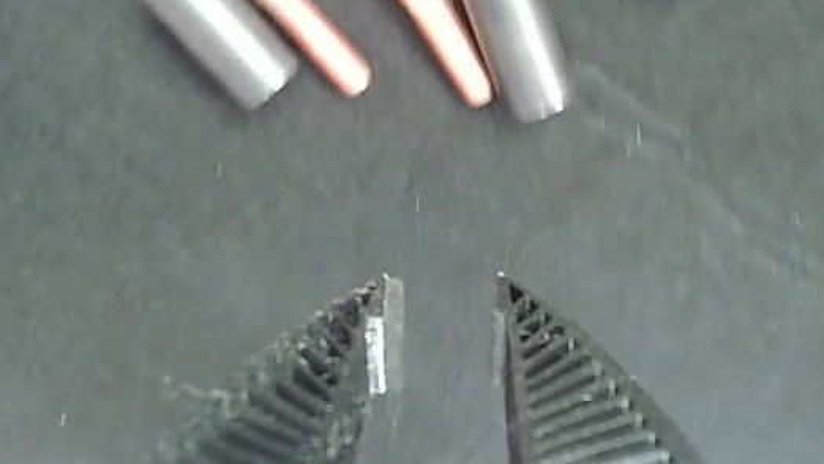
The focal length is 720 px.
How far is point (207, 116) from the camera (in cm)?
18.6
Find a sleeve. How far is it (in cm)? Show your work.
Location: (515, 40)
Endpoints: (482, 54), (552, 24)
Span in the image = sqrt((552 - 482)**2 + (54 - 24)**2) = 76 px
Physical span ~ 1.8 cm
Depth = focal length * physical span / span in the image = 720 * 1.8 / 76 = 17.1 cm
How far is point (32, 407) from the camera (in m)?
0.231
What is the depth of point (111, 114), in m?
0.187
